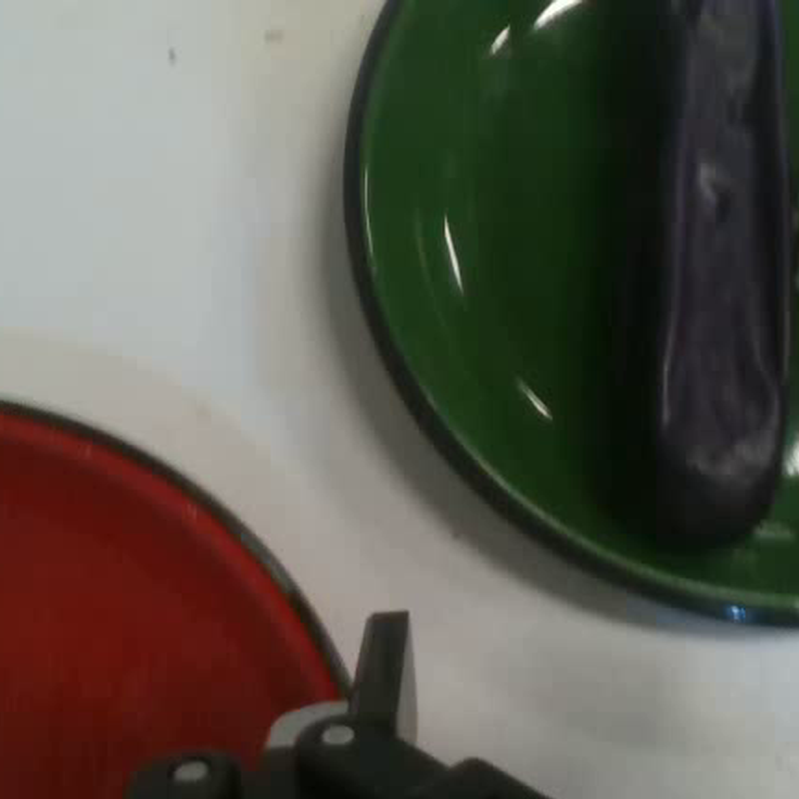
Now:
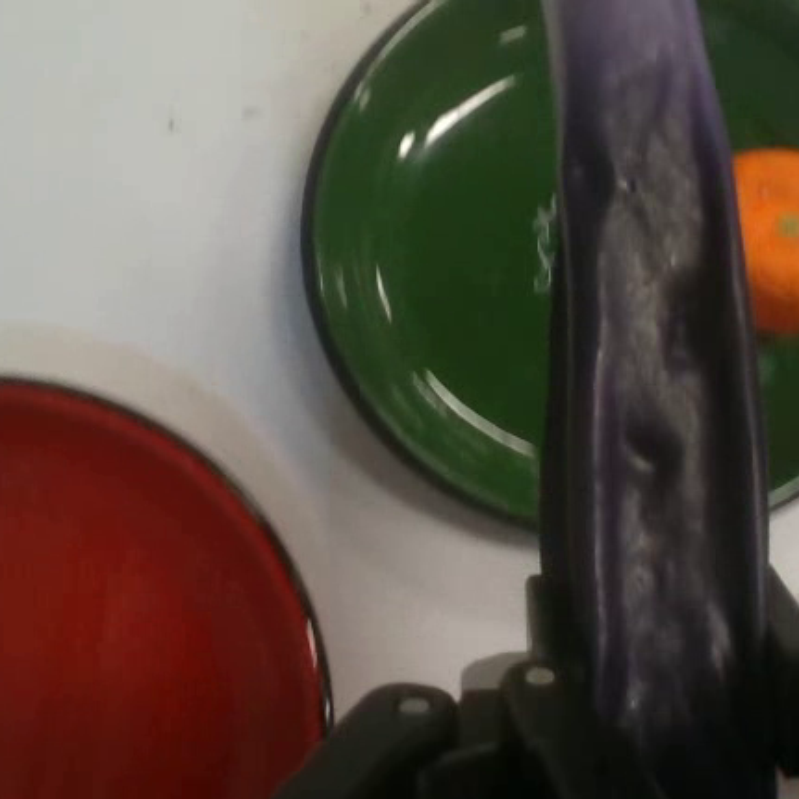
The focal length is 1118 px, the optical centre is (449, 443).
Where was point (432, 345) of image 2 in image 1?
[524, 346]
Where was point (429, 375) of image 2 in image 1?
[520, 387]
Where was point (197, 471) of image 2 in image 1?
[204, 528]
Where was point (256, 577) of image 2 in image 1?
[290, 676]
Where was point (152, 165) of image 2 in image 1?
[143, 120]
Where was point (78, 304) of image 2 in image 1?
[46, 306]
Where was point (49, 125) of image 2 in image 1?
[7, 72]
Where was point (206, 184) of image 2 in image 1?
[214, 142]
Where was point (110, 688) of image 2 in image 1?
out of view
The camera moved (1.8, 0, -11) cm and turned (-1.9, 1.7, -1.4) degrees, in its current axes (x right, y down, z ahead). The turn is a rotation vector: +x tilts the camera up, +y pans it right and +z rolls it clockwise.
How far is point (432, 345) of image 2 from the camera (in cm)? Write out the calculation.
In image 1: (524, 346)
Lens distortion: small
With the camera's turn undone = (524, 346) rotated by (1.9, -1.7, 1.4) degrees = (494, 310)
Disparity in x = 494 - 432 = 62 px
Pixels from centre = 494 - 449 = 45 px
Depth = (focal length * move right - pixels from centre * move ahead) / disparity = (1118 * 1.8 - 45 * (-11)) / 62 = (2012.4 - (-495)) / 62 = 2507.4 / 62 = 40.4 cm
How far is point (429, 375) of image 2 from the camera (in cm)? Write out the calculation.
In image 1: (520, 387)
Lens distortion: small
With the camera's turn undone = (520, 387) rotated by (1.9, -1.7, 1.4) degrees = (489, 351)
Disparity in x = 489 - 429 = 60 px
Pixels from centre = 489 - 449 = 40 px
Depth = (focal length * move right - pixels from centre * move ahead) / disparity = (1118 * 1.8 - 40 * (-11)) / 60 = (2012.4 - (-440)) / 60 = 2452.4 / 60 = 40.9 cm
